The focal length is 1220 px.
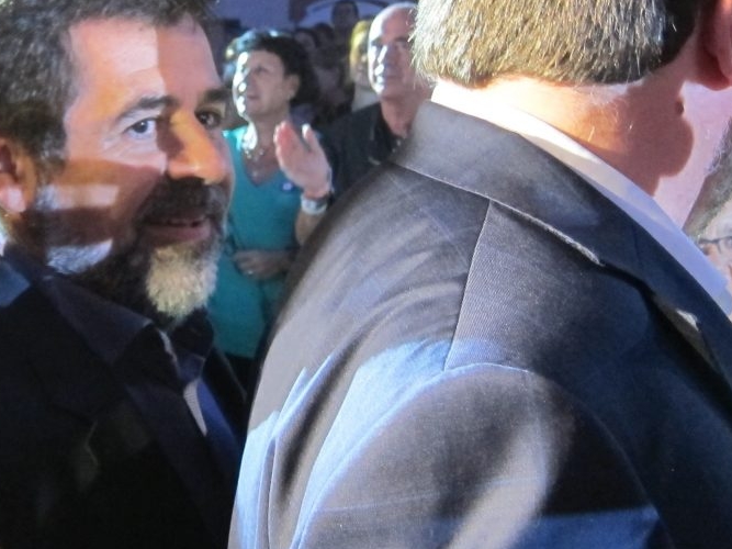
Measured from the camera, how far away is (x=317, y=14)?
49.4 feet

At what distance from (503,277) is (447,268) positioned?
0.06 metres

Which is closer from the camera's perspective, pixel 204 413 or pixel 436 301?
pixel 436 301

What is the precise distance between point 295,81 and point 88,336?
310 cm

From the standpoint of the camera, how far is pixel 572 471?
951mm

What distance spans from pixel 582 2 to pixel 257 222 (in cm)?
292

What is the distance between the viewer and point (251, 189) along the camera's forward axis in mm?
4146

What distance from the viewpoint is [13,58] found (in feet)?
5.43

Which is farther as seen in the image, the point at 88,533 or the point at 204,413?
the point at 204,413

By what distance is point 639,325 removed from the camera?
3.54 feet

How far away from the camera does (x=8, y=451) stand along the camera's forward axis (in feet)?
4.88

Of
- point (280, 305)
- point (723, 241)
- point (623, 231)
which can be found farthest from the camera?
point (723, 241)

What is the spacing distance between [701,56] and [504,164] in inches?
10.5

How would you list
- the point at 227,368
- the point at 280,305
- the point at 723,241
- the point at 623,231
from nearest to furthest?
the point at 623,231 → the point at 280,305 → the point at 227,368 → the point at 723,241

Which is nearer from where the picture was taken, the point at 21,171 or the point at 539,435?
the point at 539,435

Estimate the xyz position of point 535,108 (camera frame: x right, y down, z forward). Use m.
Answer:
(0.17, -0.17, 1.24)

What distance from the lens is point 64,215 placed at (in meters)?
1.68

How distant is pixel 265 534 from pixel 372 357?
0.23 m

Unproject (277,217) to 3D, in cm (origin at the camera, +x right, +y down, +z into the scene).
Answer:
(-30, -19, 407)

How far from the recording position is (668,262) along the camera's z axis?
1.18 meters

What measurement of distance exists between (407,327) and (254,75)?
353 cm

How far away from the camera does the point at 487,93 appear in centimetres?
127

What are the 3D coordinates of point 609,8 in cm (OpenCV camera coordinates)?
(23, -26, 120)
